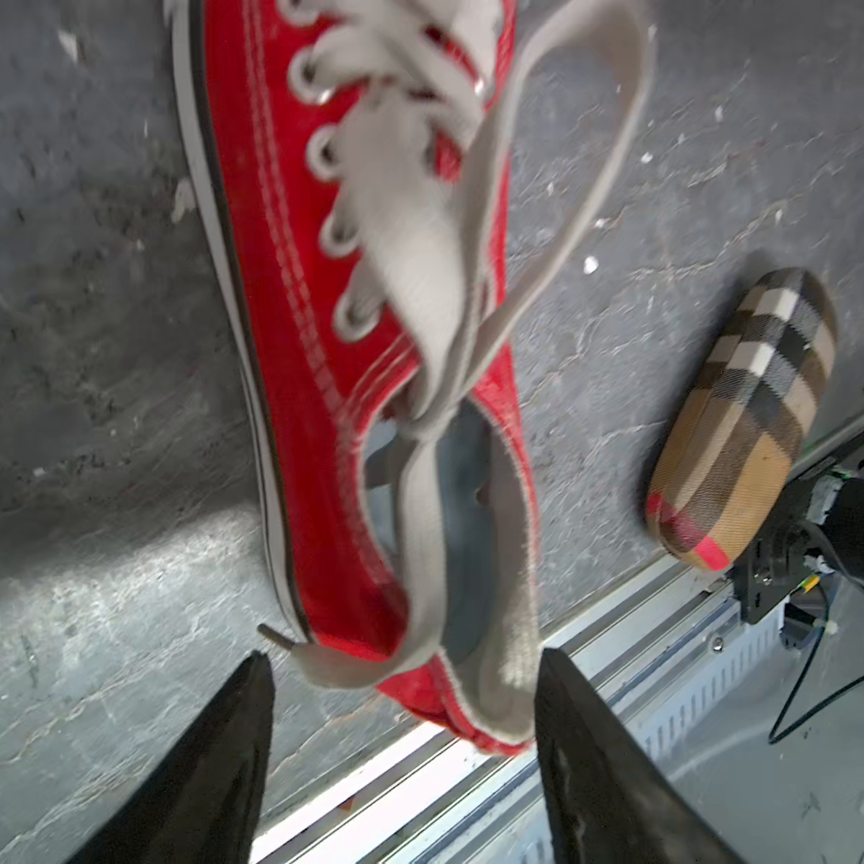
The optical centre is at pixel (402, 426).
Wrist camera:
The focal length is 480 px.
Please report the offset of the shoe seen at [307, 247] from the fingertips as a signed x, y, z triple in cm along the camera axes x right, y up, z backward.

-2.0, 8.2, -0.4

